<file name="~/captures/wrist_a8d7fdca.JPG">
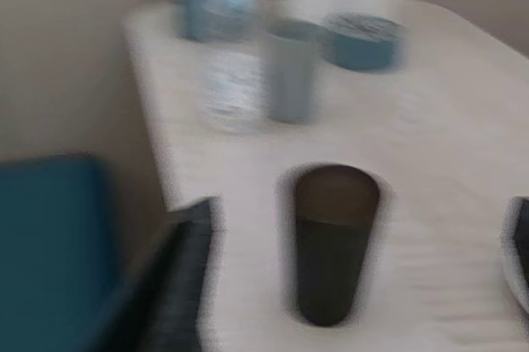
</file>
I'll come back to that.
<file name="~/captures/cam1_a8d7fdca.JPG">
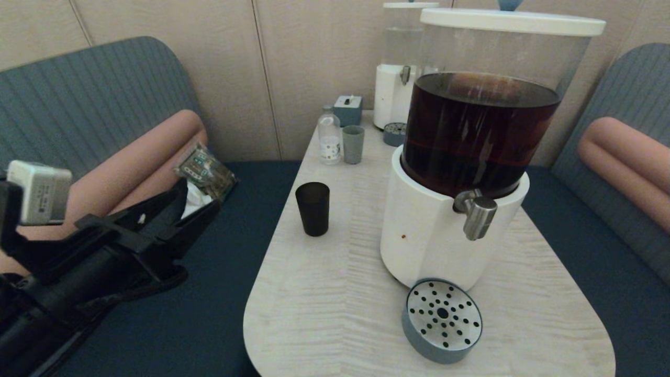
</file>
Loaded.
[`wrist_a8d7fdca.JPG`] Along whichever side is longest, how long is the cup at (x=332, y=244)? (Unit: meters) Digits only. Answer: 0.128
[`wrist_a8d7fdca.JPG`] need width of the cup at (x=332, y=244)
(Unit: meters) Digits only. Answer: 0.056
